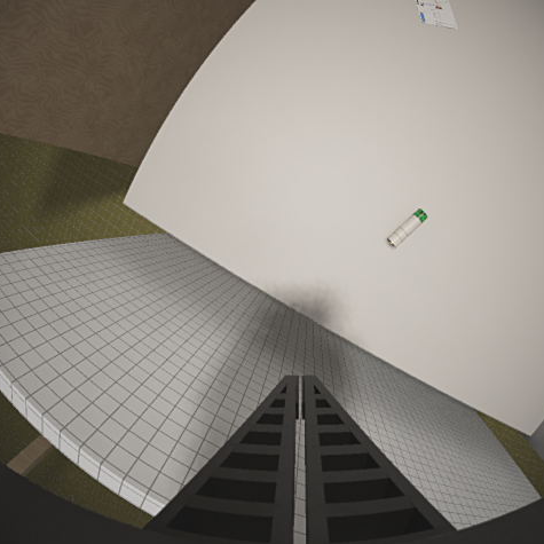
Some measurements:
Given the gripper's current pointing direction, how far ahead of the fingertips is the battery at column 407, row 228? -> 21.1 cm.
What's the spacing between the jaw tips and the spot at column 245, row 407? -> 14.9 cm.
Should the TCP slide left or right to align with the spot at column 146, row 400? -> Left.
In the end effector's frame, what displacement reaches the spot at column 499, row 211? -> Right by 24.3 cm; up by 7.6 cm; forward by 22.1 cm.
What left-right shift would put the TCP in line with the battery at column 407, row 228? -> Right by 11.2 cm.
Along the gripper's forward direction, how far do the fingertips have left to the spot at column 146, row 400? -> 5.9 cm.
